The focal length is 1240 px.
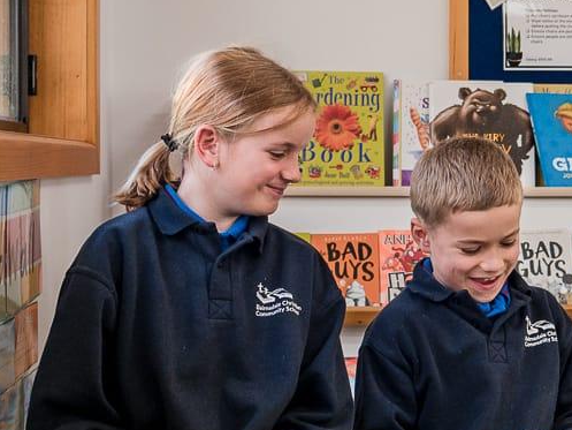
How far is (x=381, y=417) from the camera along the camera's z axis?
1872 mm

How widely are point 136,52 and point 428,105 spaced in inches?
29.0

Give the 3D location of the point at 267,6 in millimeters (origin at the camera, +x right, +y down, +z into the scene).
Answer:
(-42, -525, 3206)

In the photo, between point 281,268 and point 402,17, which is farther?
point 402,17

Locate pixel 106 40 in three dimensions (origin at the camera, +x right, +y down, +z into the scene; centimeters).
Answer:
(-42, -41, 305)

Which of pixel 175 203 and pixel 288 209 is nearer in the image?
pixel 175 203

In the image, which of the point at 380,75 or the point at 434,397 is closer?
the point at 434,397

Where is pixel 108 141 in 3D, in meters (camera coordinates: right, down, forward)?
(-0.43, -0.18, 3.14)

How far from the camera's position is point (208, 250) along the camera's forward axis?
1.84m

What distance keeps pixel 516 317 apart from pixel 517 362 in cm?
8

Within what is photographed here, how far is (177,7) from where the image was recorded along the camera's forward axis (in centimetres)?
319

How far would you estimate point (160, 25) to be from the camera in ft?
10.4

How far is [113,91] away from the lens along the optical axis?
3155 millimetres

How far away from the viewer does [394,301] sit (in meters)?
1.99

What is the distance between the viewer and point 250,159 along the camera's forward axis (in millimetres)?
1856

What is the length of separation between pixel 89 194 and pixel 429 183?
103 centimetres

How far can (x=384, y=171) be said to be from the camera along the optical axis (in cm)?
310

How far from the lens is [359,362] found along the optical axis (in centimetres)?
197

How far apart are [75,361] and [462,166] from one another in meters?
0.69

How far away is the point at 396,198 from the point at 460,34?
548 mm

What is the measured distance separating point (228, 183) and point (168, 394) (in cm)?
33
